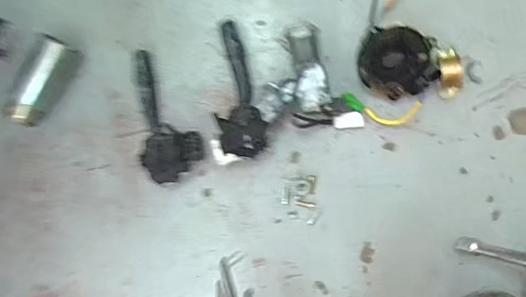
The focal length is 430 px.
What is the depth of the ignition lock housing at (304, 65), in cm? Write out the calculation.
Opposite edges: (301, 24), (301, 113)
Real size: about 12.2 cm
Size in the image = 113 - 24 = 89 px
Distance from the camera = focal length * real size / size in the image = 430 * 12.2 / 89 = 58.9 cm
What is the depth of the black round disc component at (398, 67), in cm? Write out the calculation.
Opposite edges: (357, 70), (439, 70)
Real size: about 11.1 cm
Size in the image = 439 - 357 = 82 px
Distance from the camera = focal length * real size / size in the image = 430 * 11.1 / 82 = 58.2 cm
